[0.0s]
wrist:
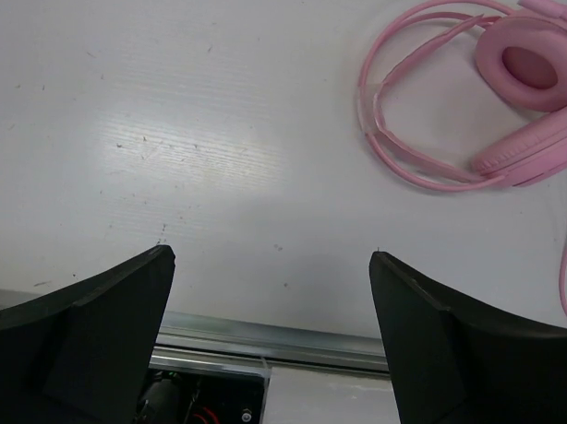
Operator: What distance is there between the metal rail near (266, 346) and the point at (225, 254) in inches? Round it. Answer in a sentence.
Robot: I'd say 4 inches.
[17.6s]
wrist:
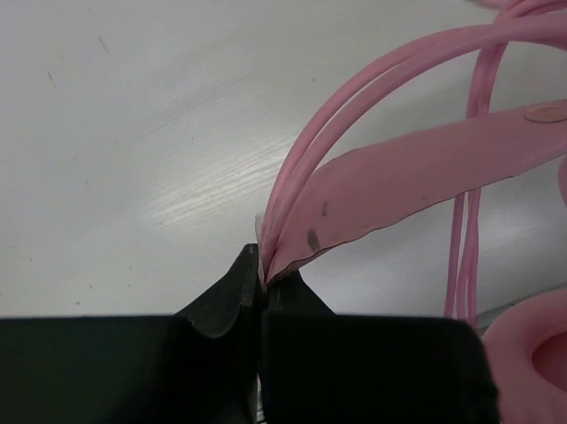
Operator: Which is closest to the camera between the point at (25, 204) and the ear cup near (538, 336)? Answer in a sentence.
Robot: The ear cup near (538, 336) is closest.
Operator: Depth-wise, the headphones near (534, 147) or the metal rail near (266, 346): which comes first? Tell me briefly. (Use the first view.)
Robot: Looks like the headphones.
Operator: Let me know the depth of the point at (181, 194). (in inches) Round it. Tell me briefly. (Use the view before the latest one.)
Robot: Depth: 15 inches.
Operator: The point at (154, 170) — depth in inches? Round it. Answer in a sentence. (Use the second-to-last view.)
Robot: I'd estimate 14 inches.
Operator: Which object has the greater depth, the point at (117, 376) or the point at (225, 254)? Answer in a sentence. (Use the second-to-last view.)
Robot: The point at (225, 254) is farther.
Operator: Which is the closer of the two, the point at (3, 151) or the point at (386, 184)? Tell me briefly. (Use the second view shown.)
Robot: Closer: the point at (386, 184)
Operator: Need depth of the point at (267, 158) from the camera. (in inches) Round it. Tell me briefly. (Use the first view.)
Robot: Approximately 15 inches.
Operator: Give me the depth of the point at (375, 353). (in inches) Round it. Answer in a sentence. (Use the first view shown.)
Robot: It's about 15 inches away.
